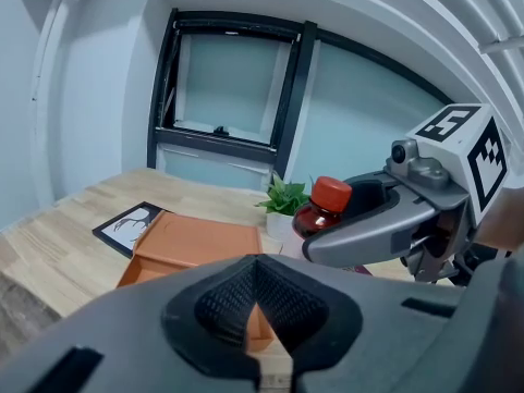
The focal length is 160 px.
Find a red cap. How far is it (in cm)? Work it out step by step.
Location: (331, 194)
Edge pixels: (325, 208), (336, 179)
Span in pixels = √((336 − 325)² + (208 − 179)²) = 31 px
Real span ≈ 2.4 cm
Distance = focal length × real span / span in pixels = 160 × 2.4 / 31 = 12.4 cm
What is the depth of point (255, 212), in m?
0.614
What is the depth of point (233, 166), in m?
1.156
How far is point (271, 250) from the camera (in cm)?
43.1
